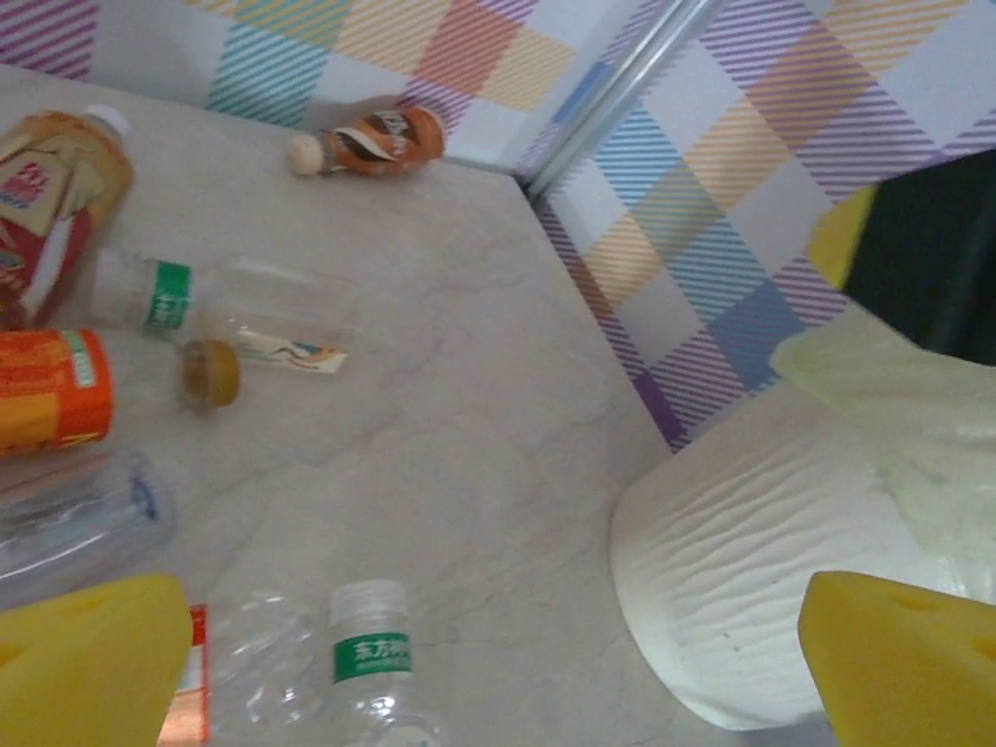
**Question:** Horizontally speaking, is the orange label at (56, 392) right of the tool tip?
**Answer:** no

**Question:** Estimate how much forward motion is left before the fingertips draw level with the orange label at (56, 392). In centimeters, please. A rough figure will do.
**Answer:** approximately 18 cm

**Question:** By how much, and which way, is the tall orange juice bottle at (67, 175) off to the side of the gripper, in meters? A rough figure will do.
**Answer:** left: 0.23 m

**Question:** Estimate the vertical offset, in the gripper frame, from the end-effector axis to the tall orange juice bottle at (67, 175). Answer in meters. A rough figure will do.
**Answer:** up: 0.03 m

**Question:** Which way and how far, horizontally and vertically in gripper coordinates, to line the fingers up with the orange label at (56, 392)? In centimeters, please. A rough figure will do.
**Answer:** left: 20 cm and down: 6 cm

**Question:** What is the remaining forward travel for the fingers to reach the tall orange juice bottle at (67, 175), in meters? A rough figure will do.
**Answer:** approximately 0.28 m

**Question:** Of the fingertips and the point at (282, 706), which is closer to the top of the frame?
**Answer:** the fingertips

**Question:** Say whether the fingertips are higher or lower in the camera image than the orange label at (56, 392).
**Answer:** lower

